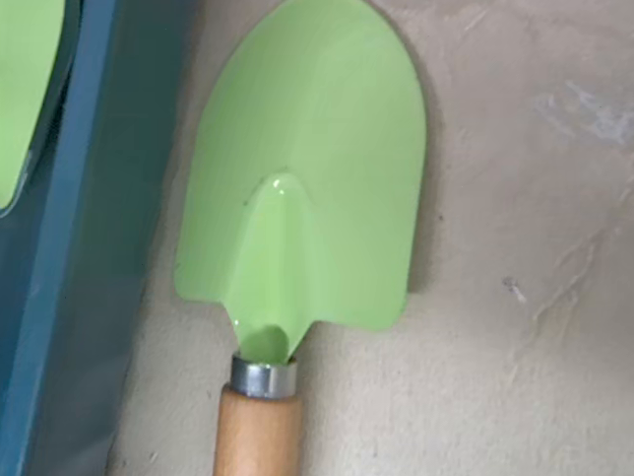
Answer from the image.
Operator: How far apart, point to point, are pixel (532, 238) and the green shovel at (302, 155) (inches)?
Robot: 2.6 inches
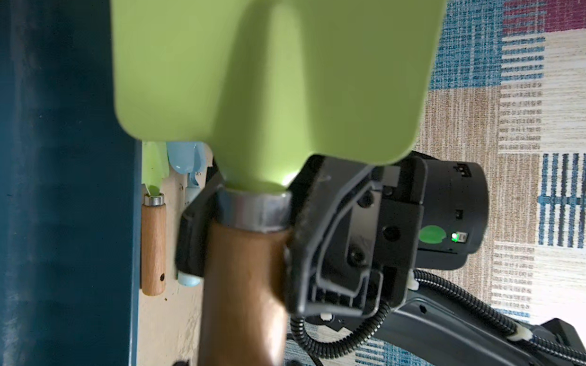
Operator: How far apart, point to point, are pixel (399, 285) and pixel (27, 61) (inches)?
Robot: 9.0 inches
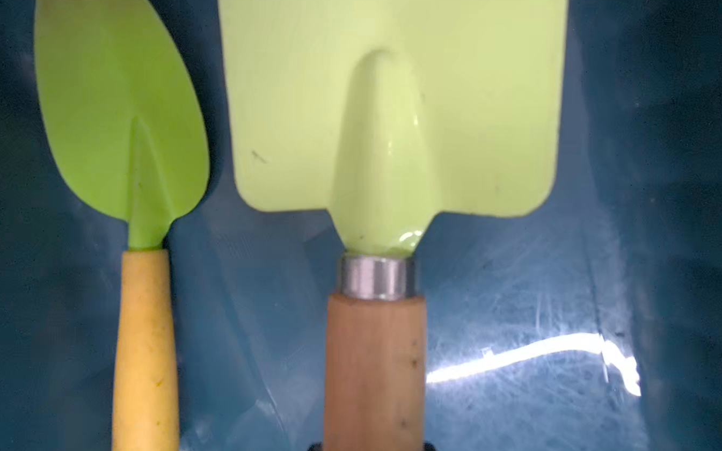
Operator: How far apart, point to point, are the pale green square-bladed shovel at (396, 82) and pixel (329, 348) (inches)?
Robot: 2.2 inches
